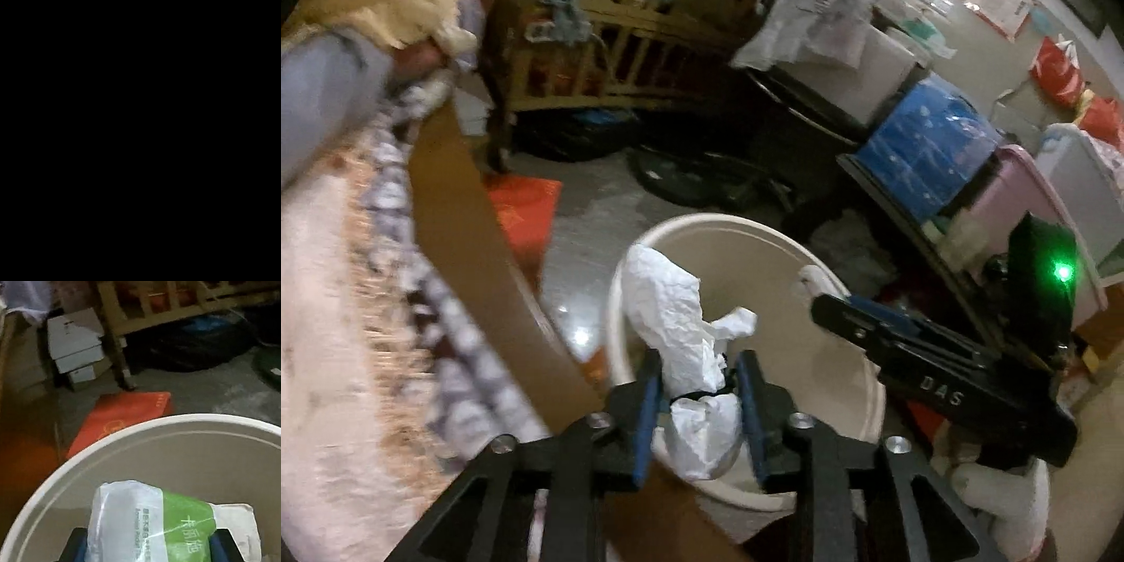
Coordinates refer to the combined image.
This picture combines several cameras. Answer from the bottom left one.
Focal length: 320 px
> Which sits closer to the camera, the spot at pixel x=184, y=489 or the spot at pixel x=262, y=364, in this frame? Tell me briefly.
The spot at pixel x=184, y=489.
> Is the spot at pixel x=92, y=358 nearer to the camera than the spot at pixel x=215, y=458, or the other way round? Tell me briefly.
Going with the spot at pixel x=215, y=458.
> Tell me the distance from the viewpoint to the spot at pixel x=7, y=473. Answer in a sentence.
It's roughly 32.2 centimeters from the lens.
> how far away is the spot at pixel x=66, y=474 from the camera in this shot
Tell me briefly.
Looks like 24.6 centimeters.
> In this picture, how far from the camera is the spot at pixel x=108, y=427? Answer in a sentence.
Its depth is about 81.1 centimeters.
